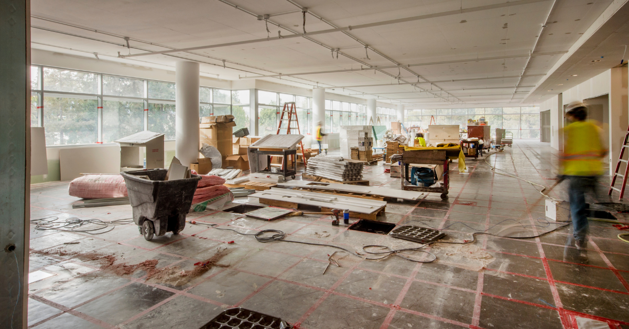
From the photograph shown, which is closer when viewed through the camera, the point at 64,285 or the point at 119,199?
the point at 64,285

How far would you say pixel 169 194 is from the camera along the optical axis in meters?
4.48

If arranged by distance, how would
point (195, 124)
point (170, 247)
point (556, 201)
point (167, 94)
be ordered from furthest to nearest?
point (167, 94), point (195, 124), point (556, 201), point (170, 247)

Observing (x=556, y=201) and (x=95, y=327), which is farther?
(x=556, y=201)

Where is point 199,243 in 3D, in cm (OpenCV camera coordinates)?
(-151, 104, 453)

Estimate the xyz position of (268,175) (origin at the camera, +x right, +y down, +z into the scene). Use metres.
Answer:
(-1.23, 0.30, 9.23)

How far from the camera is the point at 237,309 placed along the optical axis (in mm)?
2844

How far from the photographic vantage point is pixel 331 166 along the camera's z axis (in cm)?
889

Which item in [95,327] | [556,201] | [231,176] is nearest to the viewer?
[95,327]

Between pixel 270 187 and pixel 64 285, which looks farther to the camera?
pixel 270 187

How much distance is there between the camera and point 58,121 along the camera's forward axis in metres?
10.3

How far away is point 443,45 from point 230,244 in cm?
843

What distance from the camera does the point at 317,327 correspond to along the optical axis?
2.58m

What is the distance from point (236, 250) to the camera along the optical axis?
4.26 metres

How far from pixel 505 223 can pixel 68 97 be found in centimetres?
1203

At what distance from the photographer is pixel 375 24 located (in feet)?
24.1

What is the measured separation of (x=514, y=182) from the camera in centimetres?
945

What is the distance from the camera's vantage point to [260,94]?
17281 mm

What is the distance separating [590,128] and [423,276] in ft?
8.57

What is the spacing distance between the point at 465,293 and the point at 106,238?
4.56 meters

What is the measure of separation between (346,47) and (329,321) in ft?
29.0

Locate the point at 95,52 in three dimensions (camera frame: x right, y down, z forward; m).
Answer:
(-6.59, -3.38, 10.33)

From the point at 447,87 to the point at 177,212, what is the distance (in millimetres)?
19289
